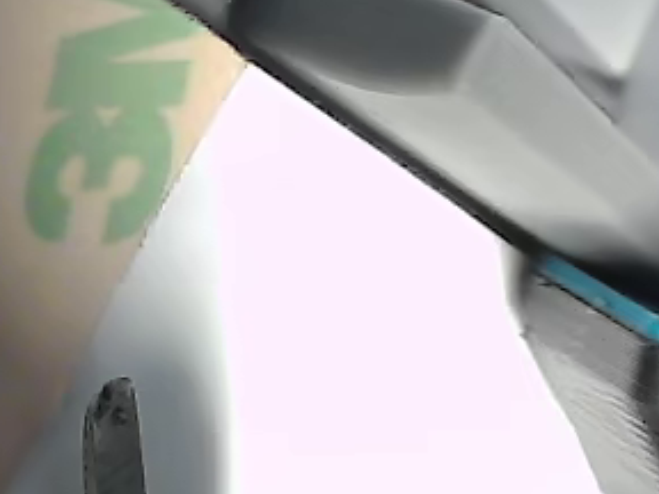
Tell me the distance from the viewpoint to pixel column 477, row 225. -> Depth: 0.141 m.
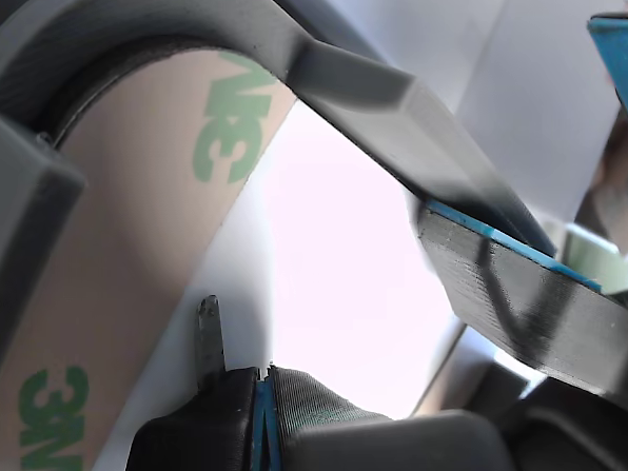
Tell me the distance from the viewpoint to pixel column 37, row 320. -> Depth: 0.087 m.
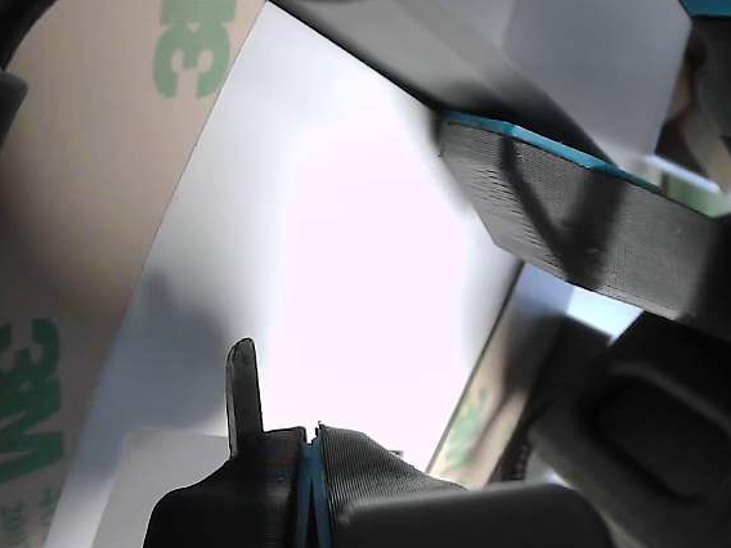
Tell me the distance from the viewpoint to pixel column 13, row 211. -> Depth: 0.094 m.
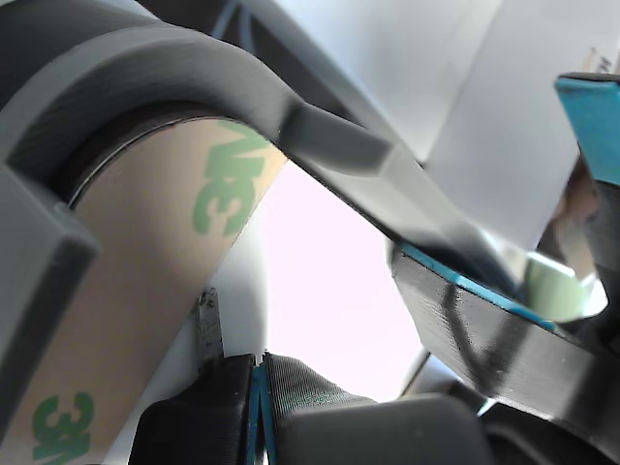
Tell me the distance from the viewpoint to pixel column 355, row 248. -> Depth: 0.137 m.
